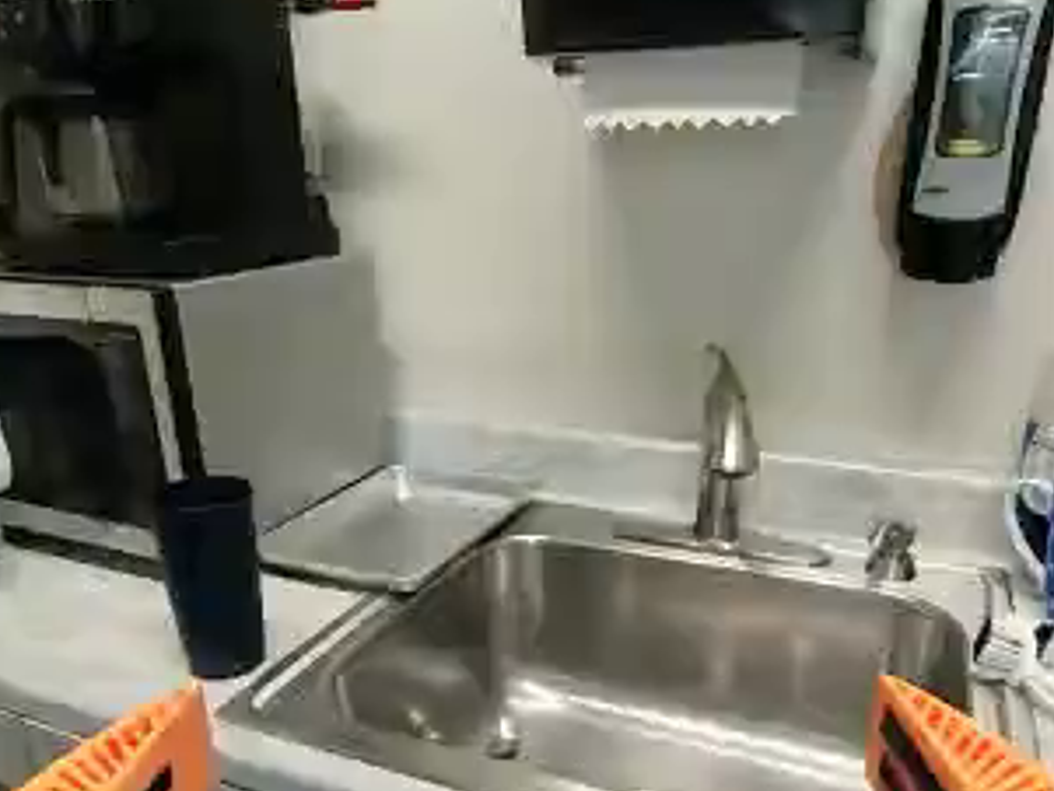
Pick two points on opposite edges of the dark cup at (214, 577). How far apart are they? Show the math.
Physical span ≈ 7.5 cm
Edges: (167, 582), (257, 573)
Apparent span = sqrt((257 - 167)^2 + (582 - 573)^2) = 90 px
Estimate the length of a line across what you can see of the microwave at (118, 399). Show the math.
Physical span ≈ 28.6 cm
Edges: (114, 286), (124, 556)
Apparent span = sqrt((124 - 114)^2 + (556 - 286)^2) = 270 px
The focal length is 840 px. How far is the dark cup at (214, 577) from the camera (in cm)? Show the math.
Distance = focal length * physical span / apparent span = 840 * 7.5 / 90 = 70.0 cm
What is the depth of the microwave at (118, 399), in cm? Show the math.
Distance = focal length * physical span / apparent span = 840 * 28.6 / 270 = 89.0 cm
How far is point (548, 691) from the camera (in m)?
0.997
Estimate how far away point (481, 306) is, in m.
1.075
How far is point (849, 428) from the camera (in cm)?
95.0
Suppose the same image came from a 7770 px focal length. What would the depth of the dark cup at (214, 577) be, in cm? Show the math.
Distance = focal length * physical span / apparent span = 7770 * 7.5 / 90 = 647.5 cm
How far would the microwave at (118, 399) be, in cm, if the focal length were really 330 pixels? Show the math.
Distance = focal length * physical span / apparent span = 330 * 28.6 / 270 = 35.0 cm
